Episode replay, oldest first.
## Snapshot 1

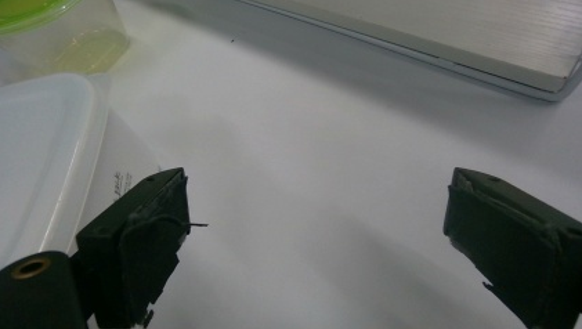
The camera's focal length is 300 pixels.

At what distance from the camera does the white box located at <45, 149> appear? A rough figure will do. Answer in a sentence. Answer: From the lens, the white box located at <45, 149> is about 11 centimeters away.
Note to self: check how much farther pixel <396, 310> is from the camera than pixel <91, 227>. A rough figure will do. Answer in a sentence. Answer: Pixel <396, 310> is farther from the camera than pixel <91, 227> by 6 centimeters.
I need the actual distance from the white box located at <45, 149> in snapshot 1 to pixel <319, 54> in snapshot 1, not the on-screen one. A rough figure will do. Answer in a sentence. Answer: The white box located at <45, 149> in snapshot 1 and pixel <319, 54> in snapshot 1 are 17 centimeters apart.
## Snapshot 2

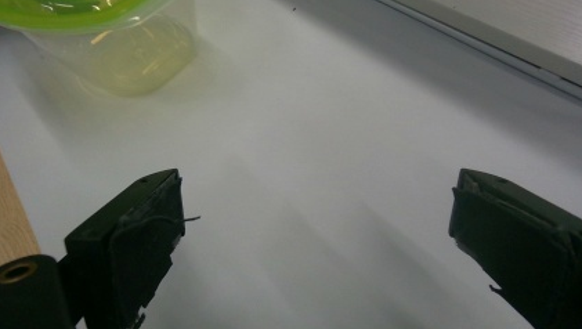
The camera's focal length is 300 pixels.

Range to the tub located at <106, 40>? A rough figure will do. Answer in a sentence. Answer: The estimated depth of the tub located at <106, 40> from the camera is 21 centimeters.
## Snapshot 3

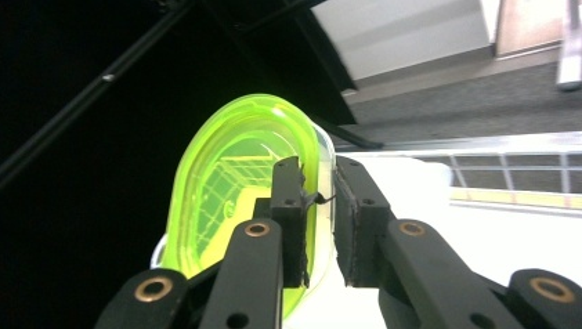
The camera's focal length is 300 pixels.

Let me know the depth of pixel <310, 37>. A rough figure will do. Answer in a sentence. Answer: The camera sees pixel <310, 37> at a depth of 127 centimeters.
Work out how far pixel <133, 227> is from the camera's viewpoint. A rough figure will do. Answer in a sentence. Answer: From the viewpoint of this photo, pixel <133, 227> is 109 centimeters away.
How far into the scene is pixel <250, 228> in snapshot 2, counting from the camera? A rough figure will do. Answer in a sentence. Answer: The camera sees pixel <250, 228> in snapshot 2 at a depth of 13 centimeters.
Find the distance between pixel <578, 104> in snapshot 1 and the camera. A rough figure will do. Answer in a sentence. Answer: Pixel <578, 104> in snapshot 1 appears at a camera distance of 15 centimeters.
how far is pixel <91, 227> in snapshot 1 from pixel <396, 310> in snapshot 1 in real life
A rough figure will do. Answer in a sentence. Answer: As the crow flies, pixel <396, 310> in snapshot 1 to pixel <91, 227> in snapshot 1 is 11 centimeters.
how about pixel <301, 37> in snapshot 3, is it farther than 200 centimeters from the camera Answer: No
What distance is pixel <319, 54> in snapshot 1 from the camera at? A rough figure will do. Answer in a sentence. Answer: The distance between the lens and pixel <319, 54> in snapshot 1 is 21 centimeters.
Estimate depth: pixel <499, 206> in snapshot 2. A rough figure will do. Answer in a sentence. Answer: From the lens, pixel <499, 206> in snapshot 2 is about 7 centimeters away.
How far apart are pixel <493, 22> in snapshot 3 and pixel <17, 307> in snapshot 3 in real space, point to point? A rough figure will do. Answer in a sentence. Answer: A string stretched from pixel <493, 22> in snapshot 3 to pixel <17, 307> in snapshot 3 would measure 218 centimeters.
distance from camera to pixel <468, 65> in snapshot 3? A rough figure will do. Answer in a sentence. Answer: Relative to the camera, pixel <468, 65> in snapshot 3 sits at a depth of 153 centimeters.
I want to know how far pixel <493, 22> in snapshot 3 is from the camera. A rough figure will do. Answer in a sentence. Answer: The distance from the camera to pixel <493, 22> in snapshot 3 is 144 centimeters.
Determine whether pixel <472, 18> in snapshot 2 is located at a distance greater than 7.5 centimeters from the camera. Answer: Yes
